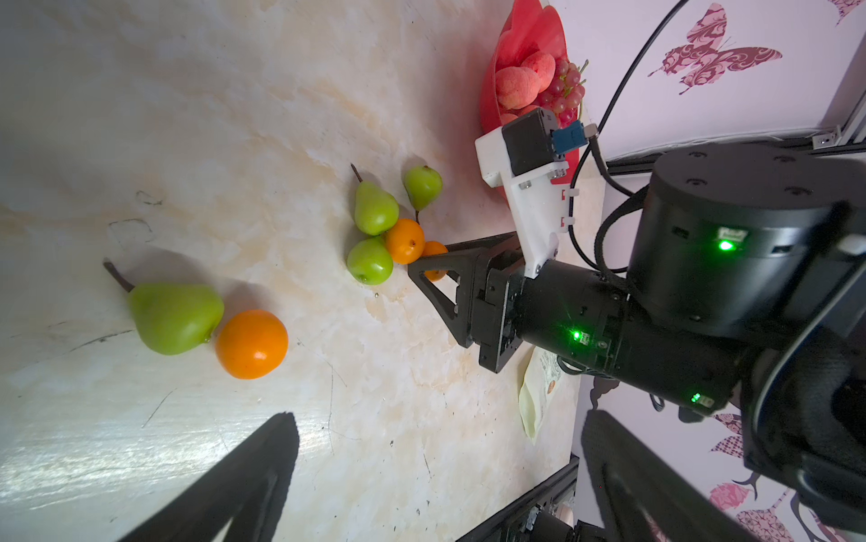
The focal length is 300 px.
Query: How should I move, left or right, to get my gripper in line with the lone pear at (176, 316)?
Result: Left.
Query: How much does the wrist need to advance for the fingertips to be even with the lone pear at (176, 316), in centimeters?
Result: Approx. 4.3 centimeters.
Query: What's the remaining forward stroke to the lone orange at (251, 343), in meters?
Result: Approx. 0.054 meters.
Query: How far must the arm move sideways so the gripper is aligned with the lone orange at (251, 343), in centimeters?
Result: Left 8.9 centimeters.
